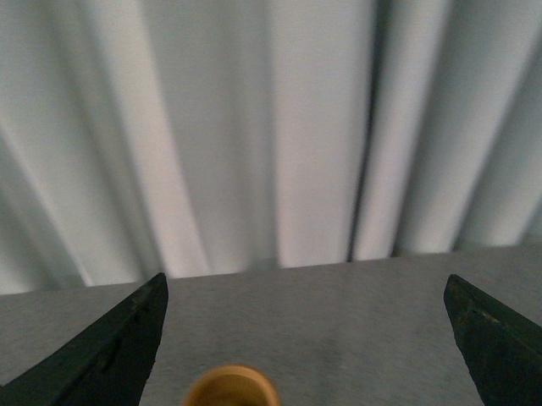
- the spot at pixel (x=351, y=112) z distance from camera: 16.1 inches.
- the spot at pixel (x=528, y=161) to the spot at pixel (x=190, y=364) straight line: 22.7 inches.
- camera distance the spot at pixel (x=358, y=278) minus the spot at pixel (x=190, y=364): 4.5 inches.
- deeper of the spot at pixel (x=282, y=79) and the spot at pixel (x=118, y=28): The spot at pixel (x=282, y=79).
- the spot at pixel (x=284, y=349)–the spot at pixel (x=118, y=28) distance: 16.6 inches.
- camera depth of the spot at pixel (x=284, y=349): 17.8 inches.
